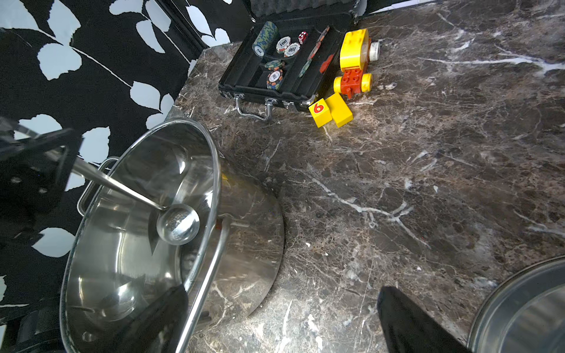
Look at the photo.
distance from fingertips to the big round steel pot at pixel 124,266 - 0.32 meters
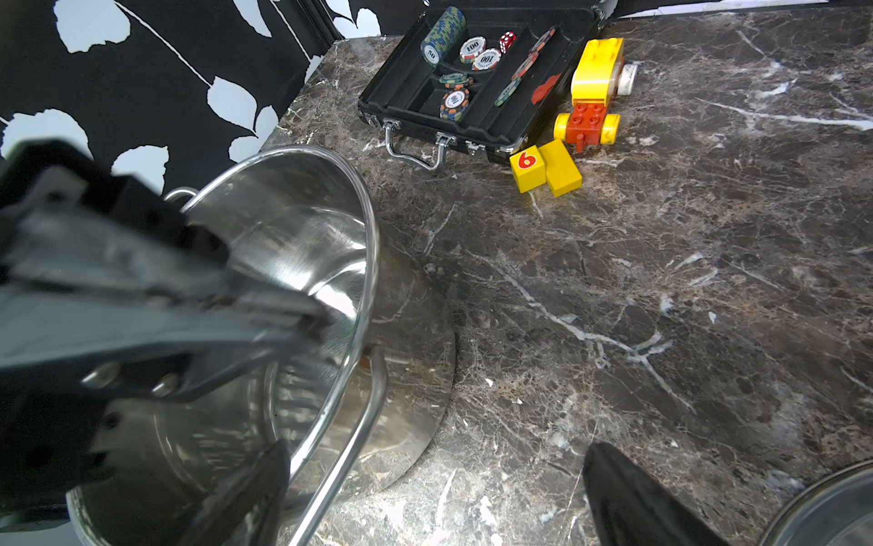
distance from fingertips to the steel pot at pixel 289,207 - 0.26 meters
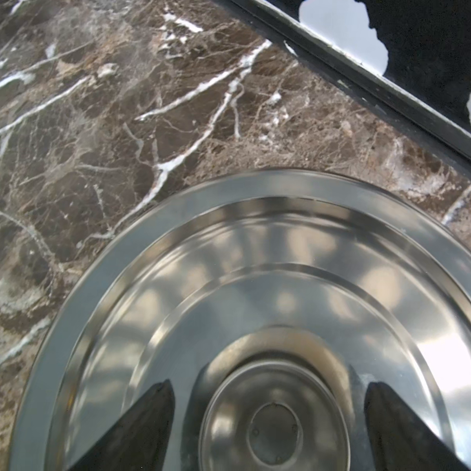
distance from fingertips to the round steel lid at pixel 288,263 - 0.07 meters
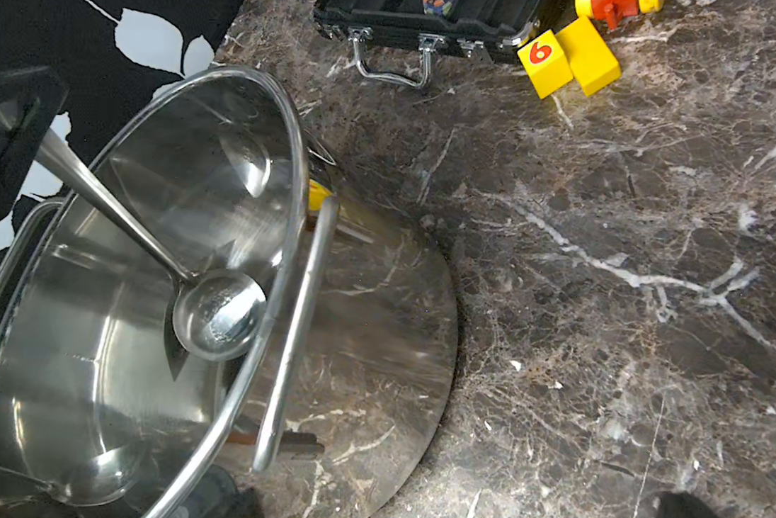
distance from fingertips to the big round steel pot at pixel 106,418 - 0.33 meters
